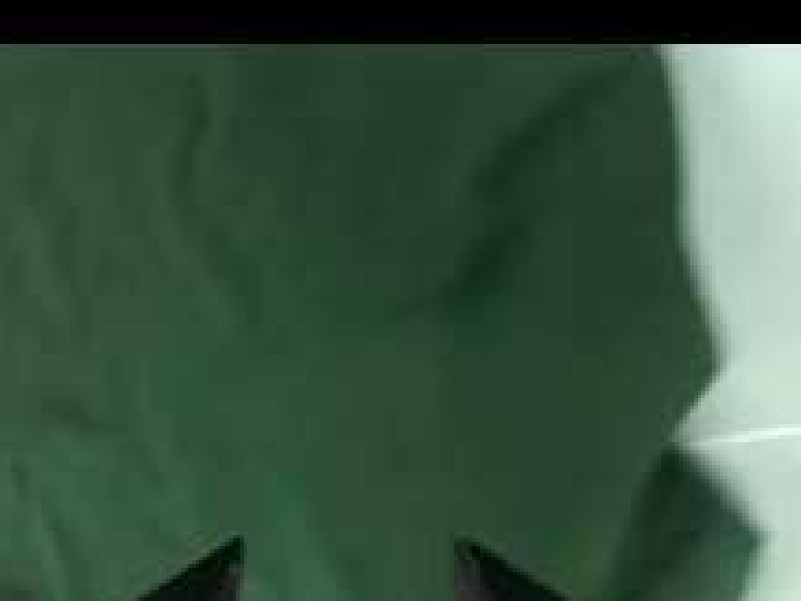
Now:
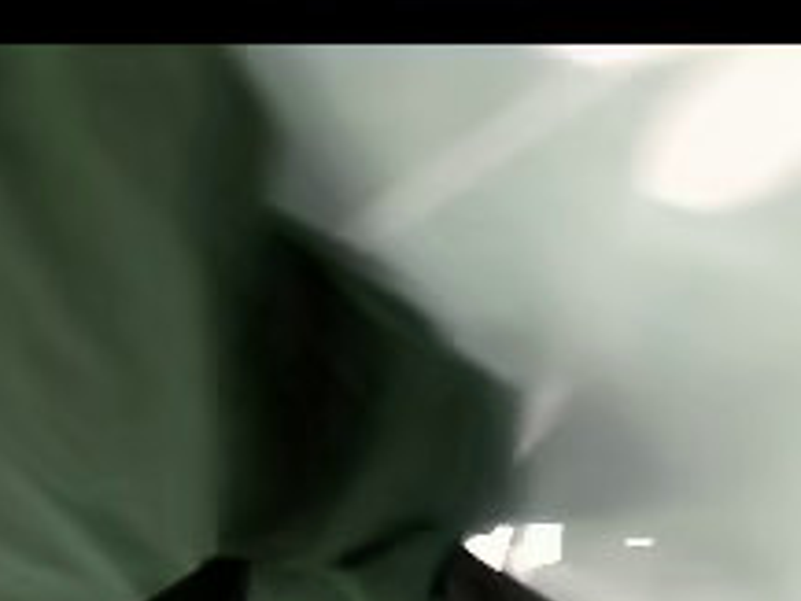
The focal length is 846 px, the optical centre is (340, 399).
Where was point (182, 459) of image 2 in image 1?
[451, 534]
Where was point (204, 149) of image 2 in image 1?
[603, 347]
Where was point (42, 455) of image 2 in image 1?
[319, 497]
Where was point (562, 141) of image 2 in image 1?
out of view
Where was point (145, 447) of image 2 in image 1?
[419, 517]
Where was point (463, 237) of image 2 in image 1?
[765, 457]
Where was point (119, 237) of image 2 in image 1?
[498, 375]
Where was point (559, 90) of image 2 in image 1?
out of view
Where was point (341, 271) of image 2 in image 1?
[659, 449]
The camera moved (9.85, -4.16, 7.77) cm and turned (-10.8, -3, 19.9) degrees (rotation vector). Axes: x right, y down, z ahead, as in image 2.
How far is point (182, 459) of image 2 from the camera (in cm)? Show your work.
Same point in image 1: (451, 534)
Lens distortion: small
With the camera's turn undone = (451, 534) rotated by (10.8, 3, -19.9) degrees = (507, 324)
Parallax in x = 507 − 182 = 325 px
Pixels from centre = 507 − 340 = 167 px
Depth = (focal length × move right − pixels from centre × move ahead) ÷ parallax = (846 × 9.85 − 167 × 7.77) ÷ 325 = (8333.1 − 1297.59) ÷ 325 = 7035.51 ÷ 325 = 21.6 cm
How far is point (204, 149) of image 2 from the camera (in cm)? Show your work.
Same point in image 1: (603, 347)
Lens distortion: small
With the camera's turn undone = (603, 347) rotated by (10.8, 3, -19.9) degrees = (599, 83)
Parallax in x = 599 − 204 = 395 px
Pixels from centre = 599 − 340 = 259 px
Depth = (focal length × move right − pixels from centre × move ahead) ÷ parallax = (846 × 9.85 − 259 × 7.77) ÷ 395 = (8333.1 − 2012.43) ÷ 395 = 6320.67 ÷ 395 = 16.0 cm
